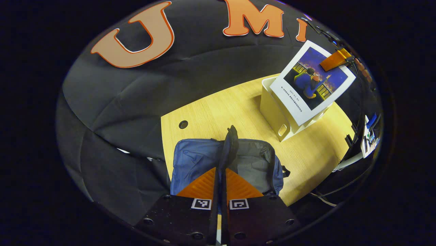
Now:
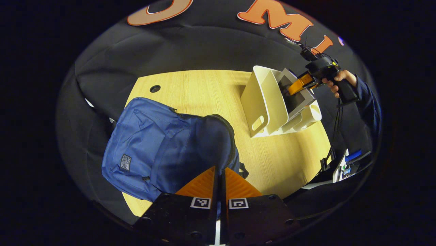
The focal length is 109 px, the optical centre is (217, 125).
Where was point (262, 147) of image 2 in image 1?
[291, 147]
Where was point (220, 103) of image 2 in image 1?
[244, 121]
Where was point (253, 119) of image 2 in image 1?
[277, 127]
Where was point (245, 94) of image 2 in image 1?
[262, 106]
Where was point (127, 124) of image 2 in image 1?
[182, 163]
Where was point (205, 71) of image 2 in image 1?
[218, 93]
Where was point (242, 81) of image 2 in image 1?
[254, 92]
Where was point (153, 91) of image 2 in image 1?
[182, 127]
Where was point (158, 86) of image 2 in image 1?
[185, 121]
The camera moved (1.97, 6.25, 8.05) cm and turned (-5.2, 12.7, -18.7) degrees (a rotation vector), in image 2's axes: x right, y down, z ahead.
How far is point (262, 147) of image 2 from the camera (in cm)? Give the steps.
Same point in image 1: (291, 147)
Lens distortion: too large to triangulate
Estimated depth ≈ 40.6 cm
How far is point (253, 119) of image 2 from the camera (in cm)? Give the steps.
Same point in image 1: (277, 127)
Lens distortion: too large to triangulate
Estimated depth ≈ 39.4 cm
